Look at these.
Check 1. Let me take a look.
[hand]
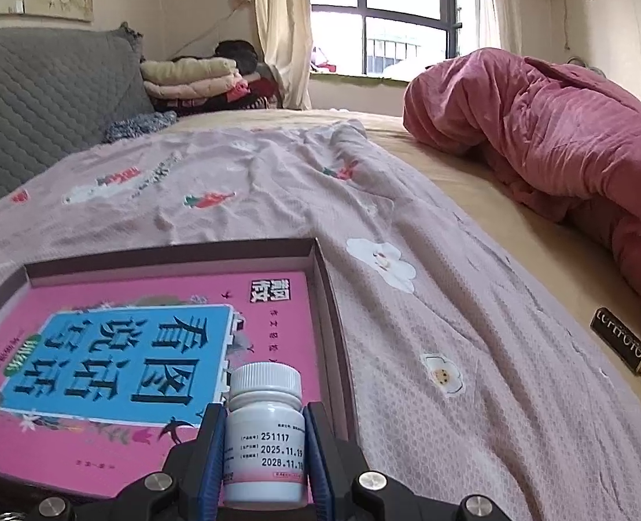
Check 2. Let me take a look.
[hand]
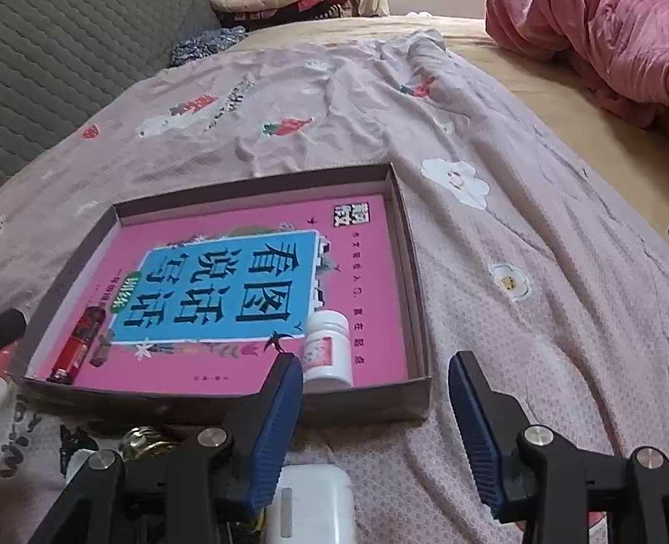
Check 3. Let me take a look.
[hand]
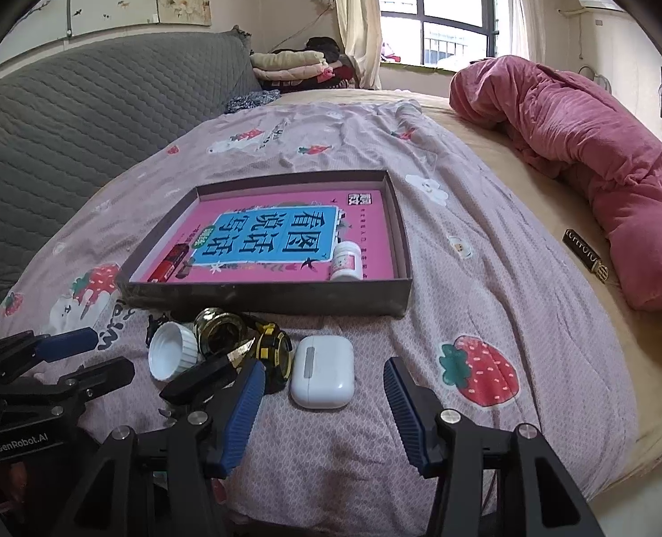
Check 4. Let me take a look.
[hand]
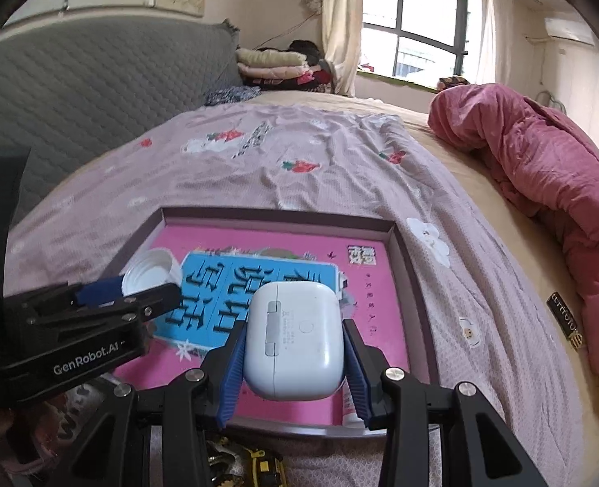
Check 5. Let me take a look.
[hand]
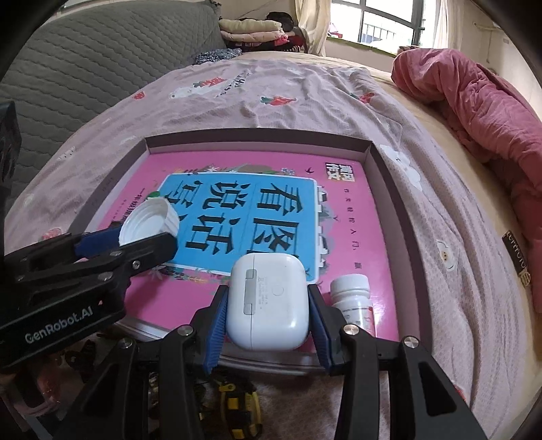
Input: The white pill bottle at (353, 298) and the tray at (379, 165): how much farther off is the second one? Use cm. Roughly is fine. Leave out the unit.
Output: 8
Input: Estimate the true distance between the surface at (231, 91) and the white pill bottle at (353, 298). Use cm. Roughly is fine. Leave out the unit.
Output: 49
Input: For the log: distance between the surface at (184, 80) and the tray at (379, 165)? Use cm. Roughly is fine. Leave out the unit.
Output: 68
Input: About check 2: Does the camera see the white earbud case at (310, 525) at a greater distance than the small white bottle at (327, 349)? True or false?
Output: false
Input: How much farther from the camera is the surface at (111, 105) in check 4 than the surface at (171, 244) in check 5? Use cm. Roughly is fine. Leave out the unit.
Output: 45
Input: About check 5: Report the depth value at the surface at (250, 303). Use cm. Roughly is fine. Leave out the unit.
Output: 10
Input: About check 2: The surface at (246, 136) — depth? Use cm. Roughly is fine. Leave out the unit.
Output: 50
